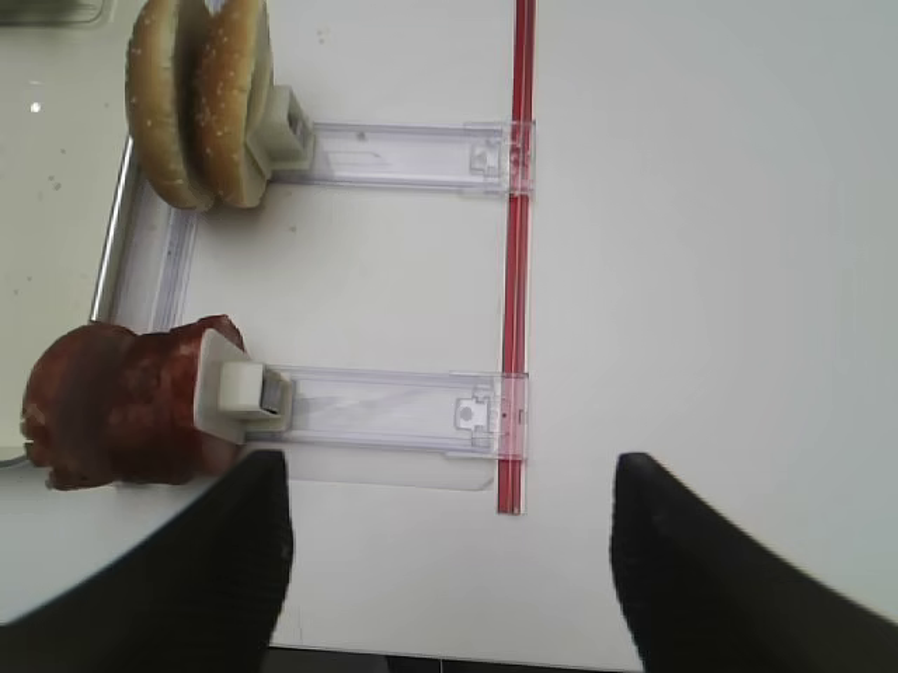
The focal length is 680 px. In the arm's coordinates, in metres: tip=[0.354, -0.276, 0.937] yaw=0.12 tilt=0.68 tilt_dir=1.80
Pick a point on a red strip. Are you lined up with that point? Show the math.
Red strip: pixel (507, 480)
Where the gripper would land if it went straight down: (485, 517)
Error right in the picture ~ 0.010 m
Error up in the picture ~ 0.015 m
Picture right, in the arm's axes = (cos(yaw), sin(yaw)) = (cos(0.12), sin(0.12)) = (0.993, 0.120)
Picture up, in the arm's axes = (-sin(yaw), cos(yaw)) = (-0.120, 0.993)
Move = error right * picture right + error up * picture up = 0.010 * (0.993, 0.120) + 0.015 * (-0.120, 0.993) = (0.008, 0.016) m
Target = tip + move = (0.354, -0.276) + (0.008, 0.016) = (0.362, -0.260) m
Length of the move = sqrt(0.008**2 + 0.016**2) = 0.018 m
Lined up (within 0.02 m)? 0.018 < 0.02, so yes
